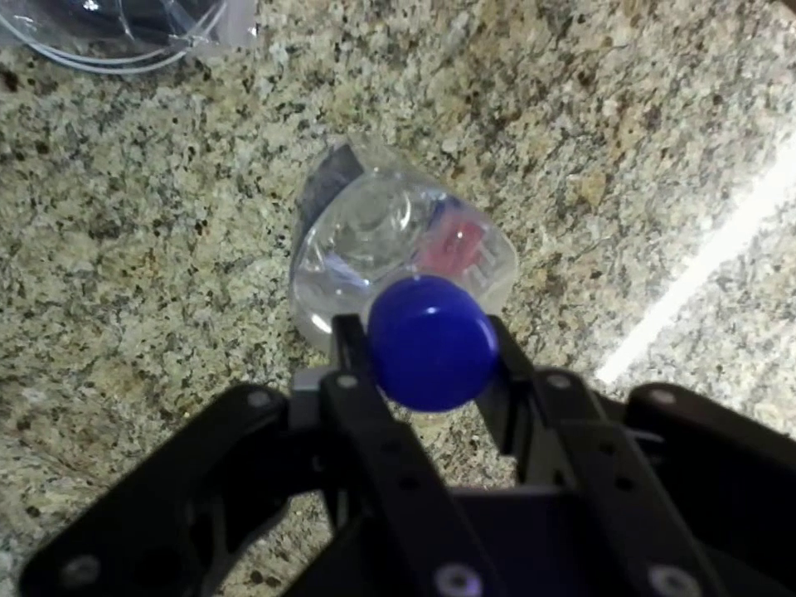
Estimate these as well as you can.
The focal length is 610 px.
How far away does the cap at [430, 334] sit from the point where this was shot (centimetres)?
14.5 cm

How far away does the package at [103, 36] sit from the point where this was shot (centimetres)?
36.2 cm

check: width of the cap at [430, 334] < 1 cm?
no

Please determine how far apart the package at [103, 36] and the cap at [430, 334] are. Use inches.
12.3 in

